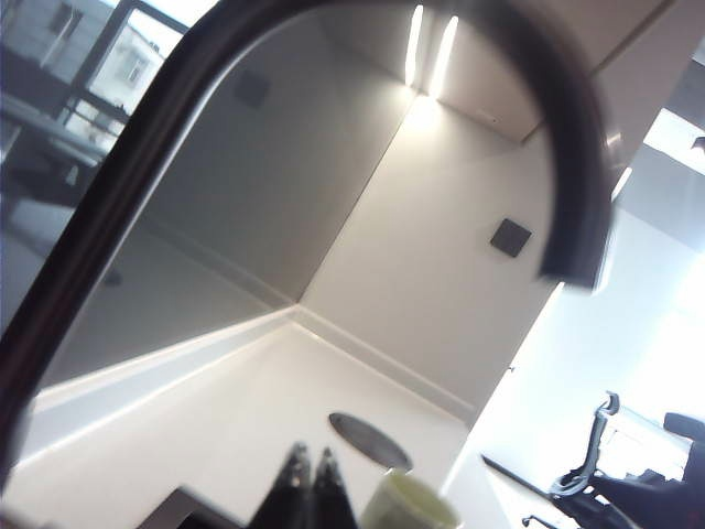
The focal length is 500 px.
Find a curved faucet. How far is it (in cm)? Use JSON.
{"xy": [166, 144], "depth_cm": 21.3}
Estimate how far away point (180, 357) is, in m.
0.647
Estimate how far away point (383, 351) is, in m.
1.403
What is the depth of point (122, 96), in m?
0.333
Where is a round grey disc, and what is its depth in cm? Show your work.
Pixel: (369, 440)
Endpoints: (331, 413), (409, 469)
Size in the image = sqrt((409 - 331)**2 + (469 - 413)**2) = 96 px
Real size ~ 16.2 cm
Depth = focal length * real size / size in the image = 500 * 16.2 / 96 = 84.4 cm
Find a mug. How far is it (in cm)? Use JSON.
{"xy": [410, 510], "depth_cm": 47.4}
